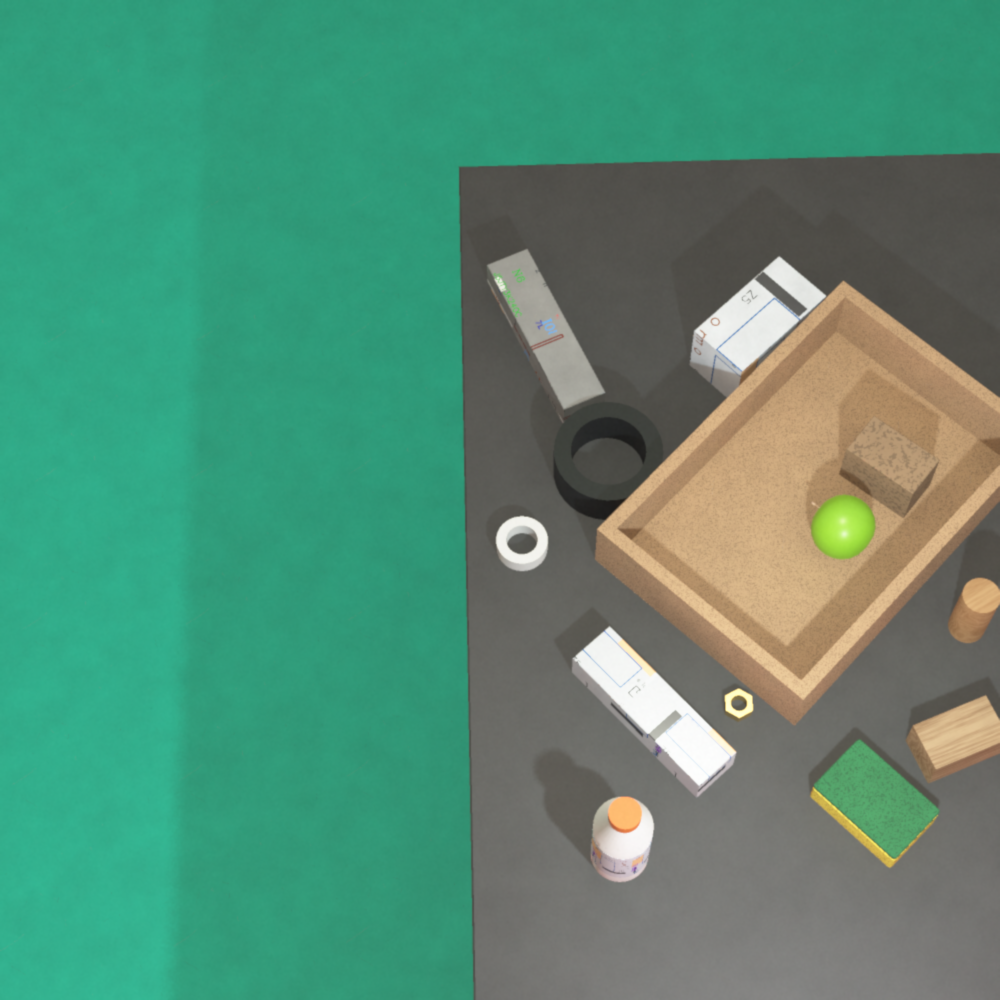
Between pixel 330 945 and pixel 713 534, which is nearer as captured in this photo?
pixel 713 534

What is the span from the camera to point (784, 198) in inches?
92.99

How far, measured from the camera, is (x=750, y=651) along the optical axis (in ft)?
6.764

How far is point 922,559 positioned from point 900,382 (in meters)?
0.243

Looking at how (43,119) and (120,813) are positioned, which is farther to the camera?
(43,119)

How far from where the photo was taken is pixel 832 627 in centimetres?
214.8

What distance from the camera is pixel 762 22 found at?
3263mm

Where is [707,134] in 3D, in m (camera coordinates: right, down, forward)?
(0.304, -0.536, 3.180)

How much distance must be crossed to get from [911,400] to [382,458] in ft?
3.031

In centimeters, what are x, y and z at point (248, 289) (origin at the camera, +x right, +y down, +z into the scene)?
(-35.7, -29.9, 307.8)

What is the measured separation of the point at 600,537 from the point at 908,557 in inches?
12.48

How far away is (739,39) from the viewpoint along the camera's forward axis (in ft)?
10.664

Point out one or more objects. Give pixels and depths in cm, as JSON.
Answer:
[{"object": "block", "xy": [955, 739], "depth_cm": 205.4}]

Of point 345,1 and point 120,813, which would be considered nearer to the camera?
point 120,813

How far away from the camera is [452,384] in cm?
301.1

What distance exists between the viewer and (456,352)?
303.2 cm

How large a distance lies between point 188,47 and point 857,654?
1.623 m

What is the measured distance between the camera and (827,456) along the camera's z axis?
2.227 m
